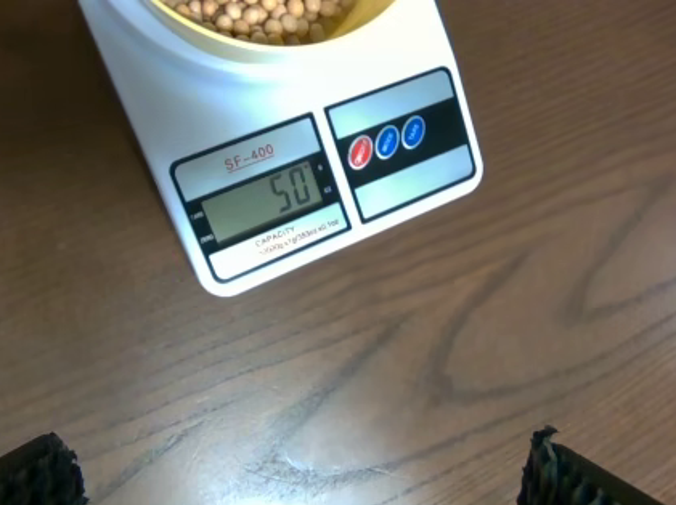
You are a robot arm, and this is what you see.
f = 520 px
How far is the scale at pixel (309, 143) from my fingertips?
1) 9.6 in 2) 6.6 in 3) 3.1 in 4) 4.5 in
2
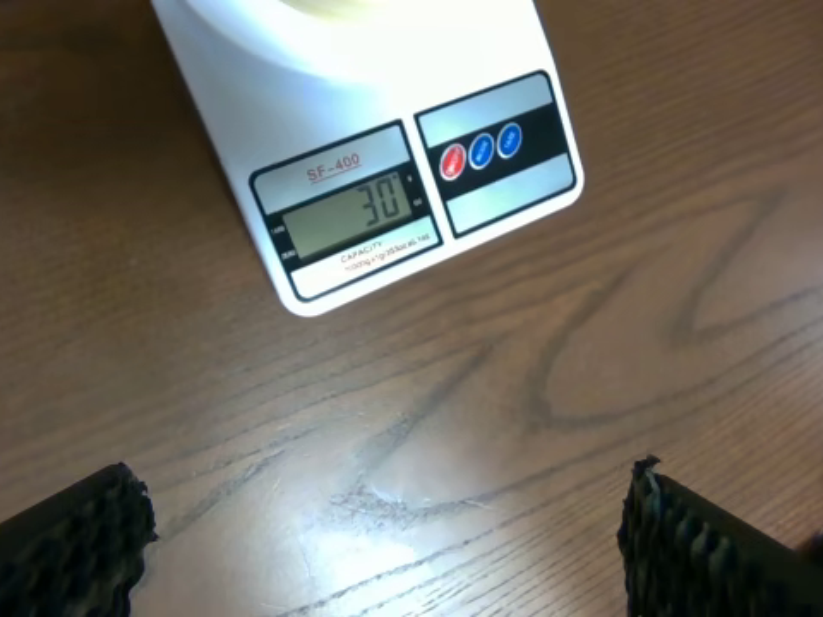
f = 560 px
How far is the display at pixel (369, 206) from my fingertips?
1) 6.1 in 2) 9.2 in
1
